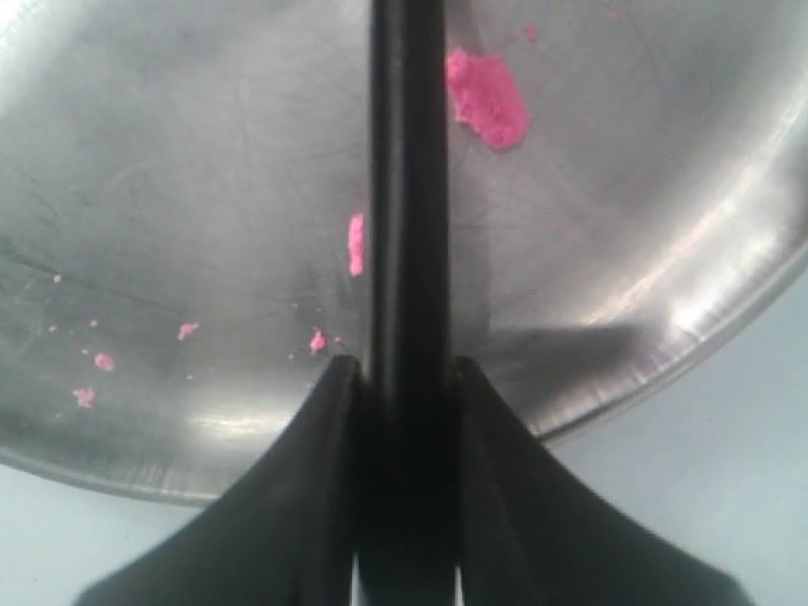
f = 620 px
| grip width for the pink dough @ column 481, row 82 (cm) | 1.3 |
